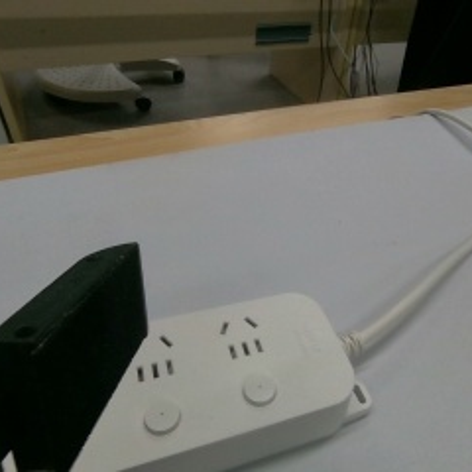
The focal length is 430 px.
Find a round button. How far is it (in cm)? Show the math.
Position in the image: (160, 417)
Endpoints: (150, 406), (172, 428)
Apparent span = √((172 − 150)² + (428 − 406)²) = 31 px
True span ≈ 1.3 cm
Depth = focal length × true span ÷ apparent span = 430 × 1.3 ÷ 31 = 18.0 cm
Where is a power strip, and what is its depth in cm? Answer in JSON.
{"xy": [238, 388], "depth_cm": 18.8}
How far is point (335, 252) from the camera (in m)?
0.31
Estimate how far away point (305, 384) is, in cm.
19.2
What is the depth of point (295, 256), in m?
0.30
